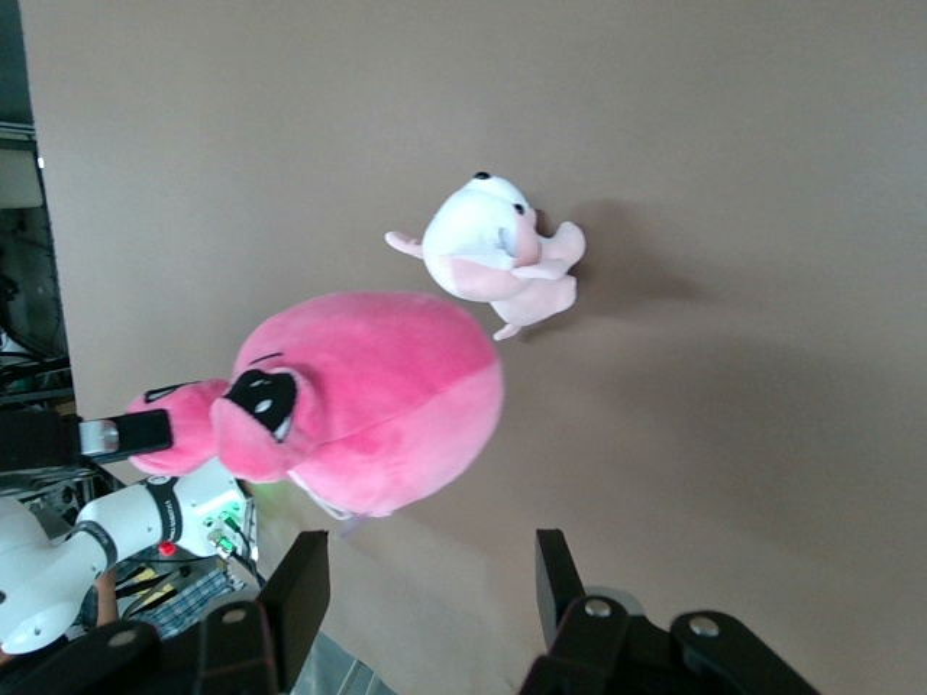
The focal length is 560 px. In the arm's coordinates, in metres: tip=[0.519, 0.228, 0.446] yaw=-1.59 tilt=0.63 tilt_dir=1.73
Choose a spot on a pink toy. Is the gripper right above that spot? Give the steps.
Pink toy: at (481, 249)
Going straight down, the gripper lands at: (733, 324)
Offset right in the picture ≈ -0.171 m
Offset up in the picture ≈ 0.072 m
Picture right, in the arm's axes = (cos(yaw), sin(yaw)) = (cos(-1.59), sin(-1.59)) = (-0.019, -1.000)
Picture up, in the arm's axes = (-sin(yaw), cos(yaw)) = (1.000, -0.019)
Move = offset right × picture right + offset up × picture up = -0.171 × (-0.019, -1.000) + 0.072 × (1.000, -0.019) = (0.075, 0.170) m
Goal = tip + move = (0.519, 0.228) + (0.075, 0.170) = (0.594, 0.398) m
Distance to move = √(0.075² + 0.170²) = 0.186 m
Lined up (within 0.02 m)? 0.186 ≥ 0.02, so no
